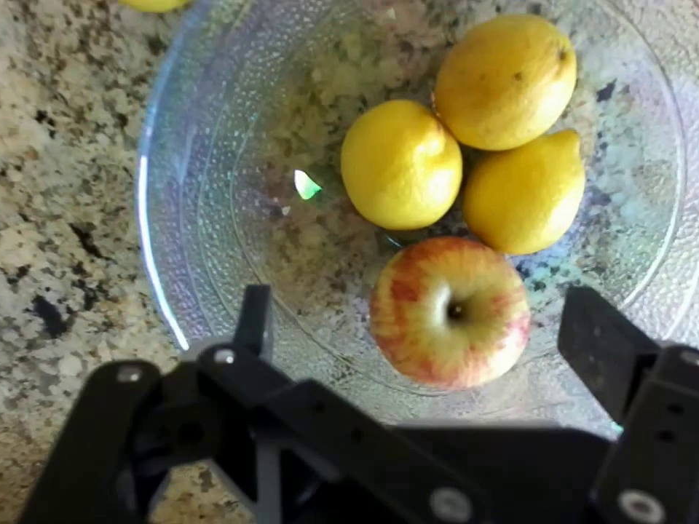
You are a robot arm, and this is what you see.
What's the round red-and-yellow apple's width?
3.1 inches
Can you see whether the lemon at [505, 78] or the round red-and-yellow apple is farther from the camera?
the round red-and-yellow apple
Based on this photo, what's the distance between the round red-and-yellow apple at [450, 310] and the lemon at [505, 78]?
4.4 inches
